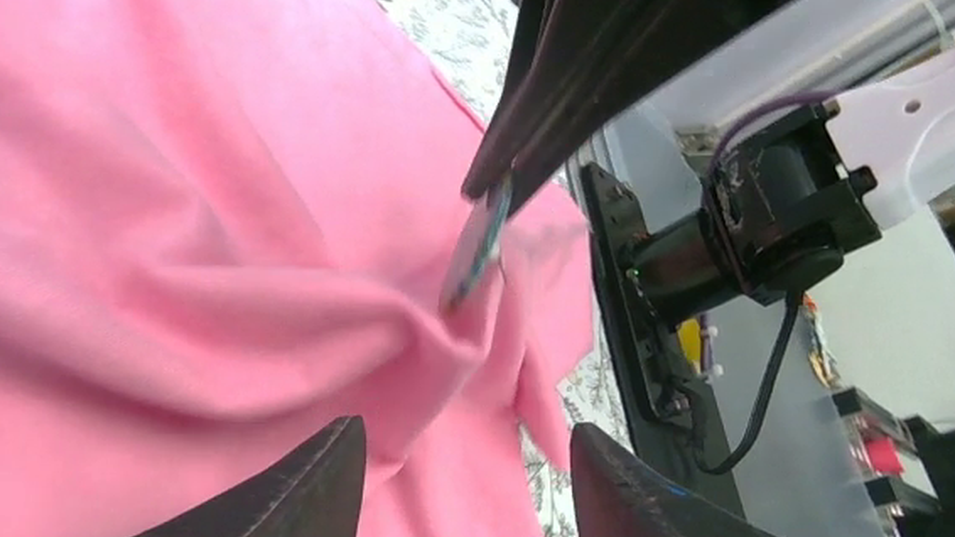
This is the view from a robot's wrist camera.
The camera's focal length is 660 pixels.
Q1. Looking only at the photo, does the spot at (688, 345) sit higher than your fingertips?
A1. yes

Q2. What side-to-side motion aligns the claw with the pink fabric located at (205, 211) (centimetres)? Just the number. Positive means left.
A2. 8.1

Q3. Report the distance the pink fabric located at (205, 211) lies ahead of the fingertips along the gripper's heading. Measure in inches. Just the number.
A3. 3.1

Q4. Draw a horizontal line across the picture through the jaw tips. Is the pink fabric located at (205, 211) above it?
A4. yes

